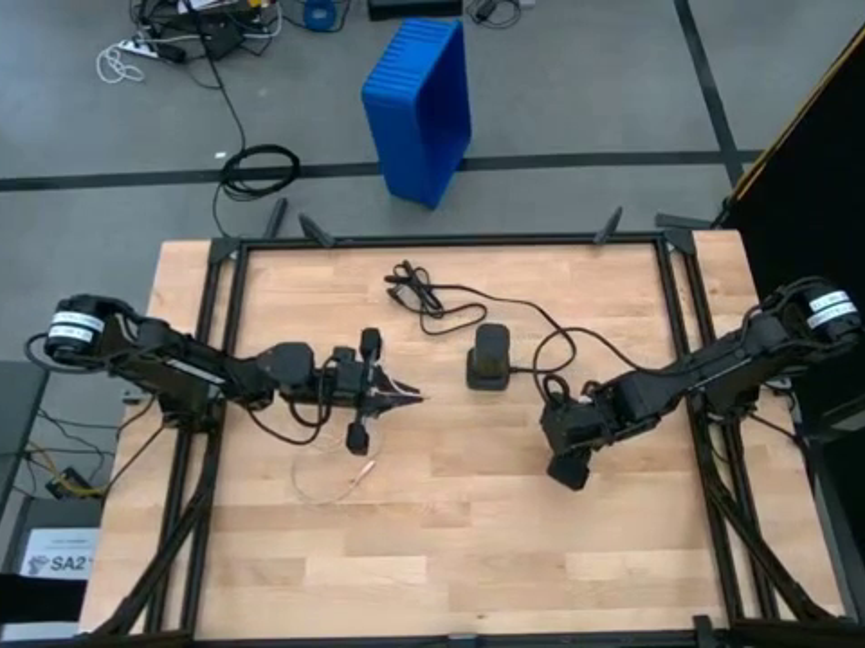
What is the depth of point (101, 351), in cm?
71.0
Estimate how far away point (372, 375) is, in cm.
87.4
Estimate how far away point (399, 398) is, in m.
0.86
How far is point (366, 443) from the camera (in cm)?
86.8
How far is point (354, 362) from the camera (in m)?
0.81
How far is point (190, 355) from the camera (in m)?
0.76
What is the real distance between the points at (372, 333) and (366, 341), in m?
0.01
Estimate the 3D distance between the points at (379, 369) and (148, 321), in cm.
31.5
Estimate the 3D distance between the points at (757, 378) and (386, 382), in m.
0.54
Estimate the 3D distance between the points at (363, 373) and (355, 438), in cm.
10.3
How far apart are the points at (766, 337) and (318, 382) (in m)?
0.60
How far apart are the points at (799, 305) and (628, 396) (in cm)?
23.7
